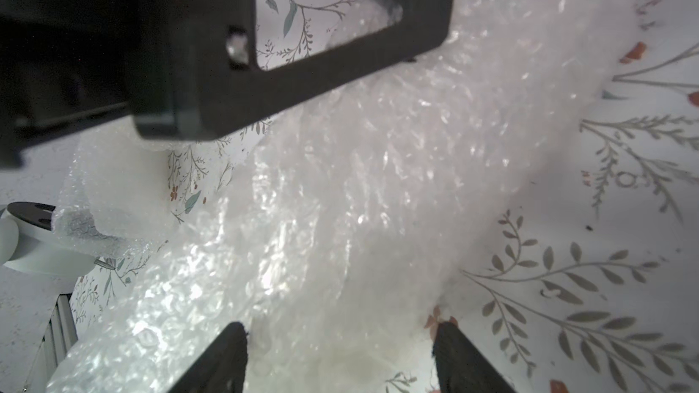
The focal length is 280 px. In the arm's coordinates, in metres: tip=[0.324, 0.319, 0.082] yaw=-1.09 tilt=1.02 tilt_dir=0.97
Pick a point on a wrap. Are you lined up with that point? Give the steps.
Wrap: at (378, 193)
Where the gripper would land if it went straight down: (343, 340)
Offset right in the picture ≈ 0.022 m
Offset up in the picture ≈ 0.040 m
Picture right, in the arm's axes = (cos(yaw), sin(yaw)) = (cos(-1.09), sin(-1.09)) = (0.462, -0.887)
Picture up, in the arm's axes = (-sin(yaw), cos(yaw)) = (0.887, 0.462)
Move = offset right × picture right + offset up × picture up = 0.022 × (0.462, -0.887) + 0.040 × (0.887, 0.462) = (0.046, -0.001) m
Goal = tip + move = (0.324, 0.319) + (0.046, -0.001) = (0.370, 0.318) m
Distance to move = √(0.046² + (-0.001)²) = 0.046 m
Lined up (within 0.02 m)? 0.046 ≥ 0.02, so no
